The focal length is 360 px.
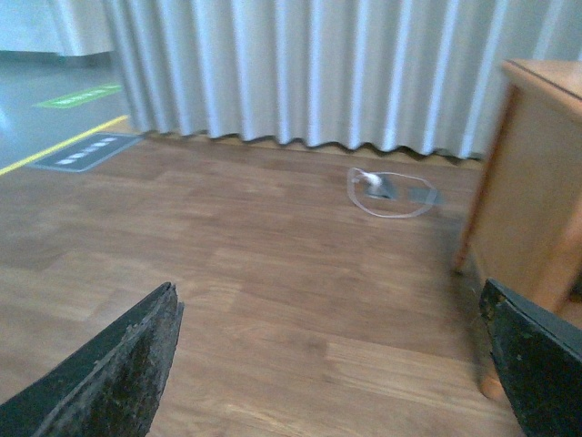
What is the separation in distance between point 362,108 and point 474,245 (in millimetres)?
712

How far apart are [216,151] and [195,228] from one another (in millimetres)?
584

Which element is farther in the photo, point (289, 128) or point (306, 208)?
point (289, 128)

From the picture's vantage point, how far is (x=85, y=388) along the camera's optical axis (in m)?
0.063

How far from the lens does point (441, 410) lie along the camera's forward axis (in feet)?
2.068

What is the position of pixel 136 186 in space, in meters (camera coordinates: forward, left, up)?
(1.349, 0.573, 0.141)

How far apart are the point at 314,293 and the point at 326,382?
0.242 meters

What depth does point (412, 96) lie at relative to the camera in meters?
1.297

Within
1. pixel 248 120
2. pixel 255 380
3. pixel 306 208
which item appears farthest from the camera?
pixel 248 120

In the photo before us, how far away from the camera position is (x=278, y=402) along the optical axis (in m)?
0.645

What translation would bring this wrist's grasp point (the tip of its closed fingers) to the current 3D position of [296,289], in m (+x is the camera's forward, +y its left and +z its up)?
(0.797, -0.003, -0.142)

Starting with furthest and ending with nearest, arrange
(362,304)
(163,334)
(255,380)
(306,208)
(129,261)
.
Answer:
1. (306,208)
2. (129,261)
3. (362,304)
4. (255,380)
5. (163,334)

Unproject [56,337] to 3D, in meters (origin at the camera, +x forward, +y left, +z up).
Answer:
(0.785, 0.511, -0.247)

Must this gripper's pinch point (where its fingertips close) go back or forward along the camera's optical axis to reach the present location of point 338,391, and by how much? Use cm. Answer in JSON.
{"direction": "forward", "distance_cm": 56.2}

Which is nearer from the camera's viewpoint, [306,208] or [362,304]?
[362,304]

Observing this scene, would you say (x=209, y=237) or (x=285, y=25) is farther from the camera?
(x=285, y=25)

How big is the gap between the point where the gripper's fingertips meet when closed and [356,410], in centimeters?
62.2

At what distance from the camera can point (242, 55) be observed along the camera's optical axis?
1311 mm

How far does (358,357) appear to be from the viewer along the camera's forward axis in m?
0.726

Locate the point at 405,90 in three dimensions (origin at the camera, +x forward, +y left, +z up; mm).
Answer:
(1285, -407, 474)

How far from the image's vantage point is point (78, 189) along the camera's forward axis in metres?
1.323

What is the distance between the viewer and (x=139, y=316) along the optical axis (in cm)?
8.1

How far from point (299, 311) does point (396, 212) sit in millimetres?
540

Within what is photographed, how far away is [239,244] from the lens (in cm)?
105.1

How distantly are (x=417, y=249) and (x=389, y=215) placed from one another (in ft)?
0.616

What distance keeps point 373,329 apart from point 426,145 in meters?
0.860

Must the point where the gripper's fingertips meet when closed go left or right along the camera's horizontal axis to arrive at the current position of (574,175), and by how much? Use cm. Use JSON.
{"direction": "right", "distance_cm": 38.4}
